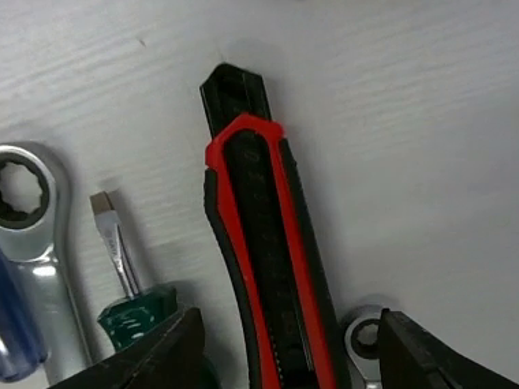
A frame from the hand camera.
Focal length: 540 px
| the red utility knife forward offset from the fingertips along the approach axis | 1.9 cm |
